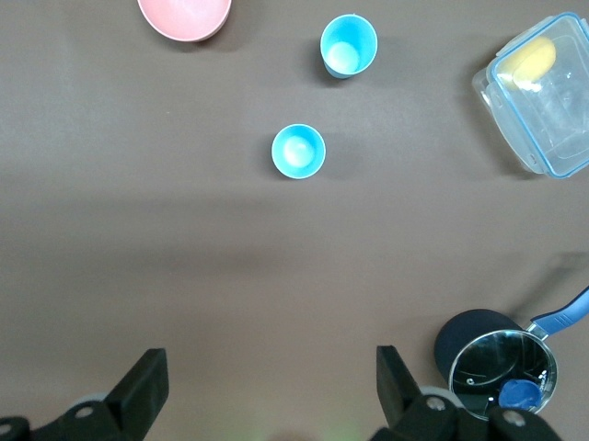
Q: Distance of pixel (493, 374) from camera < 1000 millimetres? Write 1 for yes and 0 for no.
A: 1
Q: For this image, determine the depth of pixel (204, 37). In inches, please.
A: 20.8
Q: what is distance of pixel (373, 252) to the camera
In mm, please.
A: 622
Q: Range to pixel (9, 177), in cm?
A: 61.7
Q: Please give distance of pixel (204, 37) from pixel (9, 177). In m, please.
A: 0.425
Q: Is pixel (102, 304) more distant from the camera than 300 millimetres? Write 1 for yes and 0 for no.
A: 1
